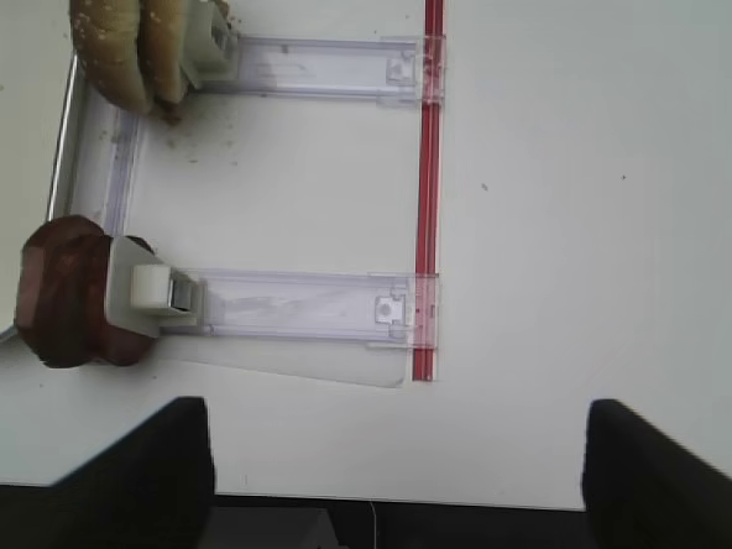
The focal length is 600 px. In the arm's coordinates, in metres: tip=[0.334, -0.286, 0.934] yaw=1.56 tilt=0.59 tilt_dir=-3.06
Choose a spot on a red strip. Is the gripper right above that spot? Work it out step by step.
Red strip: at (429, 136)
Going straight down, the gripper lands at: (416, 421)
Error right in the picture ≈ 0.006 m
Error up in the picture ≈ 0.151 m
Picture right, in the arm's axes = (cos(yaw), sin(yaw)) = (cos(1.56), sin(1.56)) = (0.011, 1.000)
Picture up, in the arm's axes = (-sin(yaw), cos(yaw)) = (-1.000, 0.011)
Move = error right × picture right + error up × picture up = 0.006 × (0.011, 1.000) + 0.151 × (-1.000, 0.011) = (-0.151, 0.008) m
Goal = tip + move = (0.334, -0.286) + (-0.151, 0.008) = (0.183, -0.278) m
Length of the move = √((-0.151)² + 0.008²) = 0.151 m
Lined up (within 0.02 m)? 0.151 ≥ 0.02, so no
